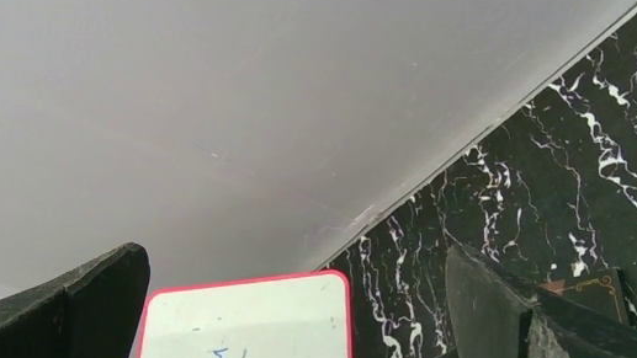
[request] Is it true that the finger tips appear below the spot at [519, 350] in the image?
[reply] No.
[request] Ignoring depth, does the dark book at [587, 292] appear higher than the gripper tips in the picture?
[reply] No.
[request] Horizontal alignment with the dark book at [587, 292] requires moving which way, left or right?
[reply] Right.
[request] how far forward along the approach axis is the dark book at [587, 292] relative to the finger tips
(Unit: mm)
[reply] 151 millimeters.
